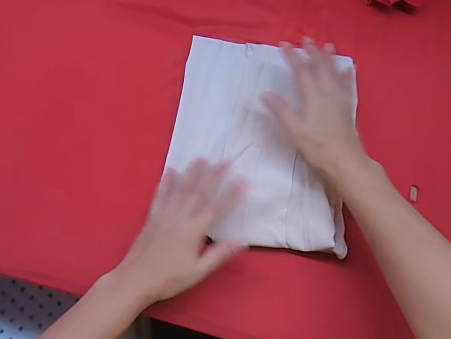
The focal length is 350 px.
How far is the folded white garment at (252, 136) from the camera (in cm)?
40.9
